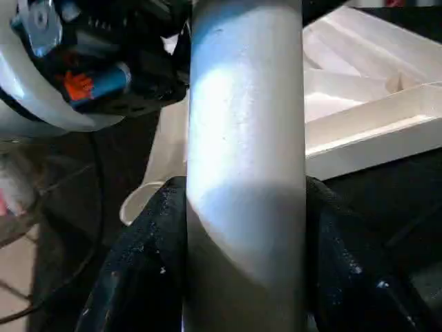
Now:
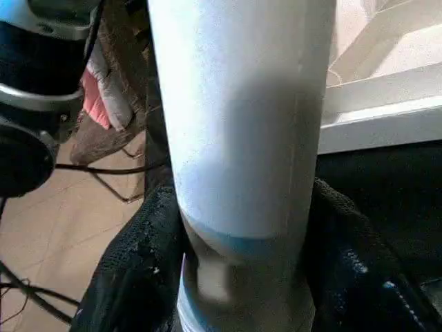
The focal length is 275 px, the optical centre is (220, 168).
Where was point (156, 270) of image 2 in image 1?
on the gripper
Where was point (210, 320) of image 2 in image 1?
out of view
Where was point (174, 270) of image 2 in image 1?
on the gripper
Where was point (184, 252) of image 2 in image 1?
on the gripper
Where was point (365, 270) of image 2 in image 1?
on the gripper
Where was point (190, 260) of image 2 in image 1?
on the gripper
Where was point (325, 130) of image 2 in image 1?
hidden
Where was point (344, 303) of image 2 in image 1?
on the gripper
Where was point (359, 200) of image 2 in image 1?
hidden
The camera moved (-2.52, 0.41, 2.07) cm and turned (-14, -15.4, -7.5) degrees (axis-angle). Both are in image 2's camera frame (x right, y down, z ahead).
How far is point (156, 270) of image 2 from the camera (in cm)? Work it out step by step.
In image 1: it moves with the camera, so can't triangulate
Estimated depth ≈ 6.5 cm
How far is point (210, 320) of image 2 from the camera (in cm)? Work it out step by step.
In image 1: out of view, so can't triangulate
Estimated depth ≈ 8.7 cm
